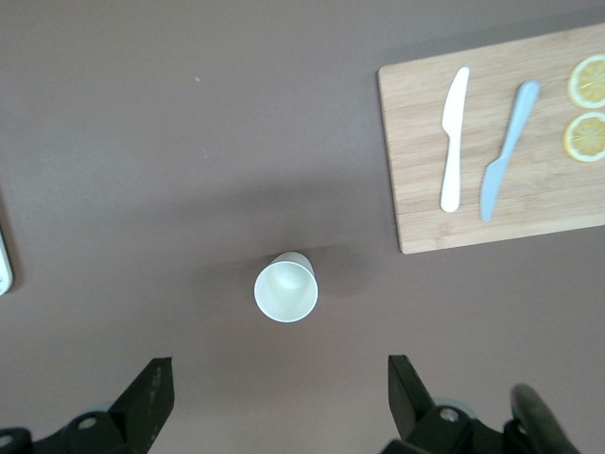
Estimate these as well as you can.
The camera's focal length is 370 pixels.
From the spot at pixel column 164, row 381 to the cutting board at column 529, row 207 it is 19.0 inches.
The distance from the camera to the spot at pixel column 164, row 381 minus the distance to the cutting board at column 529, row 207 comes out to -12.9 inches.
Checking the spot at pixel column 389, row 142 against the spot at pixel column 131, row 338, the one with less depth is the spot at pixel column 389, row 142.
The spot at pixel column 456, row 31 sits 17.3 inches from the camera.
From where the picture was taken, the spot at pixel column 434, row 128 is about 17.9 inches away.
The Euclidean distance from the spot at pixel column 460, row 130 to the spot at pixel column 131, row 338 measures 21.6 inches.
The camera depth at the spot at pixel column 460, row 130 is 17.8 inches.
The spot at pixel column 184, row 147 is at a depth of 19.2 inches.
